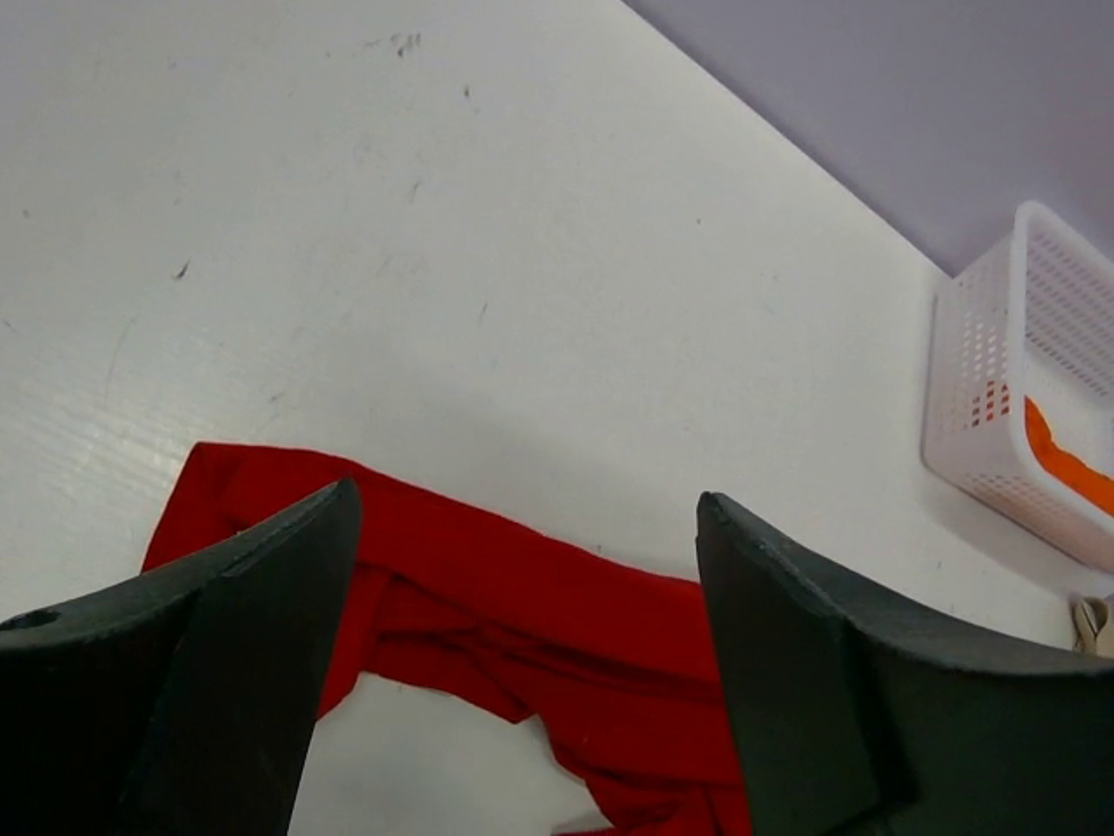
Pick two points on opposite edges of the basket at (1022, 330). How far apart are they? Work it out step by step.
Actual span ≈ 27.3 cm
Opposite edges: (1019, 208), (1019, 523)
Apparent span = 523 - 208 = 315 px
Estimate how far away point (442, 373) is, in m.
0.402
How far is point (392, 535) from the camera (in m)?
0.351
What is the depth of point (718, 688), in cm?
40.7
